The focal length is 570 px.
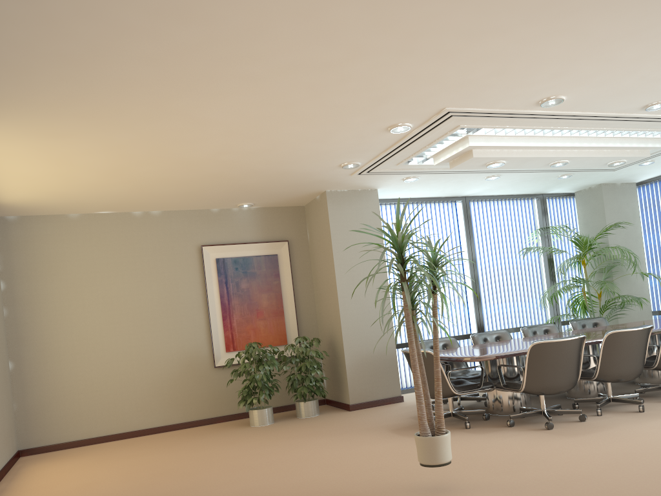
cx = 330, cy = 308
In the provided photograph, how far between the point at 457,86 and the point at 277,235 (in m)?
4.34

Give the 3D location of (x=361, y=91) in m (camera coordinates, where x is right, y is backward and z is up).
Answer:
(0.24, -4.51, 1.72)

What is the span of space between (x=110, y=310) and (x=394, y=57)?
5.29m

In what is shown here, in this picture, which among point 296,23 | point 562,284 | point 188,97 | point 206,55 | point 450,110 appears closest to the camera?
point 296,23

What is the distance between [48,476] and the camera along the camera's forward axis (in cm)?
583

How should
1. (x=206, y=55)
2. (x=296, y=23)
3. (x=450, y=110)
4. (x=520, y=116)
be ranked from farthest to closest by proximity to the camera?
(x=520, y=116) > (x=450, y=110) > (x=206, y=55) > (x=296, y=23)

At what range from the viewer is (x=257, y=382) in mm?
7198

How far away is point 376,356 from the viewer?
7.95m

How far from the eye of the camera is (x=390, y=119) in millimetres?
5247

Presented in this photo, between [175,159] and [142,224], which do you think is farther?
[142,224]

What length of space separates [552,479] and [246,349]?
14.0 ft

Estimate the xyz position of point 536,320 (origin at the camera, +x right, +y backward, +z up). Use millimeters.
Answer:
(3597, -9929, -199)

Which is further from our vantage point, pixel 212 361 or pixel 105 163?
pixel 212 361

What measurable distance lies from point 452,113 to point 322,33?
6.82 feet

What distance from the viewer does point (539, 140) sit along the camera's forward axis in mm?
6398

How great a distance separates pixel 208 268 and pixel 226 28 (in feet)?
16.4

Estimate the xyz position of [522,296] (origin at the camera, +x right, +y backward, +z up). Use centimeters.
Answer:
(332, -985, 22)

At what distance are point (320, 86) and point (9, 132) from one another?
2.50m

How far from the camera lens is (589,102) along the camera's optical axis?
539 cm

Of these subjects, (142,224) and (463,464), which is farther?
(142,224)

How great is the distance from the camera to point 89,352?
295 inches

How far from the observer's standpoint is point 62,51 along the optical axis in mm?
3386

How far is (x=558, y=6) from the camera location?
11.6 ft
